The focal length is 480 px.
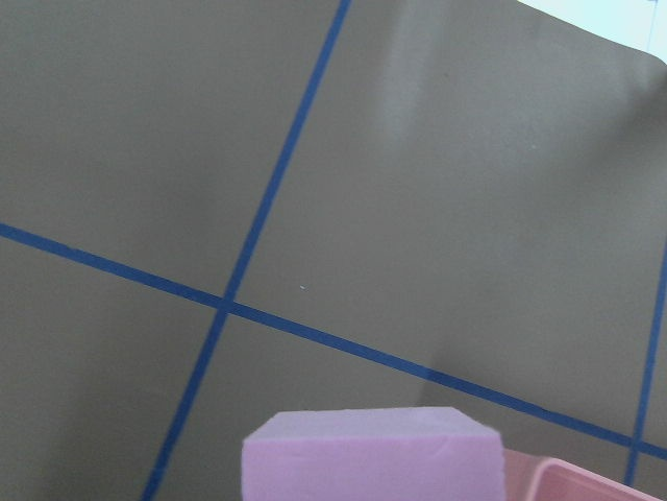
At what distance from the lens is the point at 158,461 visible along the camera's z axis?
379 mm

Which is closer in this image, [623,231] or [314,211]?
[314,211]

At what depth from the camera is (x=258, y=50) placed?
1.481ft

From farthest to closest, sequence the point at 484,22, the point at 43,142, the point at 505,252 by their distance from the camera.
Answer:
the point at 484,22, the point at 505,252, the point at 43,142

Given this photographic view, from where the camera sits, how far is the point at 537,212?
0.473 metres

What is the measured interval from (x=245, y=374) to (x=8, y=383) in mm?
179

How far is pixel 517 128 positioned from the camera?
48.4 cm

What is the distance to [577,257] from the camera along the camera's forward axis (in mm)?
472

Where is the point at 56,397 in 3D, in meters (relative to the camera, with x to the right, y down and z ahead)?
(-0.214, 0.112, 0.374)

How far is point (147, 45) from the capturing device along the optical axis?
434 mm

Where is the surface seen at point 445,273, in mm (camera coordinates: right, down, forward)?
(103, 20, 446)

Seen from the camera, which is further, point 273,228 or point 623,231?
point 623,231

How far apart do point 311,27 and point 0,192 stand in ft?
1.013

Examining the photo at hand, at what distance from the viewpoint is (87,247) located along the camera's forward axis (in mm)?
396

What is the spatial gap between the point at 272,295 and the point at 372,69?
0.238m

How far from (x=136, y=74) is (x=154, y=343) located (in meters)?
0.236

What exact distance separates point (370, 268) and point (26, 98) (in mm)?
328

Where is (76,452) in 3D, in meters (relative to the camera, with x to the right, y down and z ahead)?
(-0.197, 0.153, 0.370)

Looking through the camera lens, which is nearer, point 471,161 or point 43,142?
point 43,142

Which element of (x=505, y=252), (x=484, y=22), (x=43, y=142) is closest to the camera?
(x=43, y=142)

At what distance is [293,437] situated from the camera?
4.05 inches

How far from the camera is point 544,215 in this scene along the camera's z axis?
18.64 inches

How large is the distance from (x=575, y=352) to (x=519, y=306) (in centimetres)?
6.9
